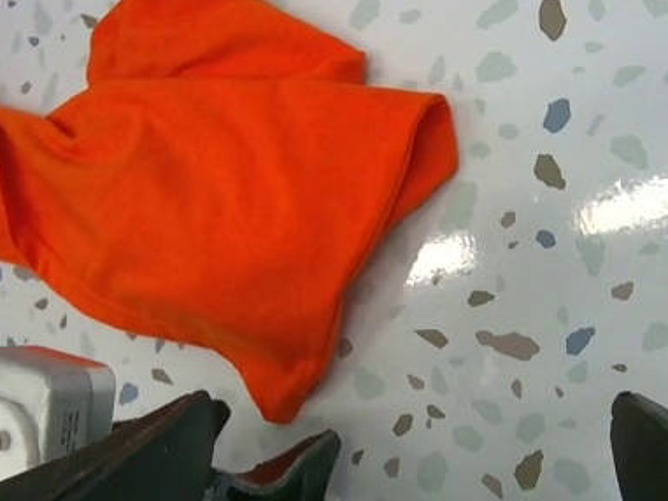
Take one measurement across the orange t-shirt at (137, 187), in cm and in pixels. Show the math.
Actual size ≈ 20.3 cm
Edge pixels: (66, 298), (258, 0)
Size in pixels = √((258 − 66)² + (298 − 0)²) = 354 px
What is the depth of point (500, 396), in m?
0.33
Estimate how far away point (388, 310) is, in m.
0.35
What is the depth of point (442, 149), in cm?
32.9
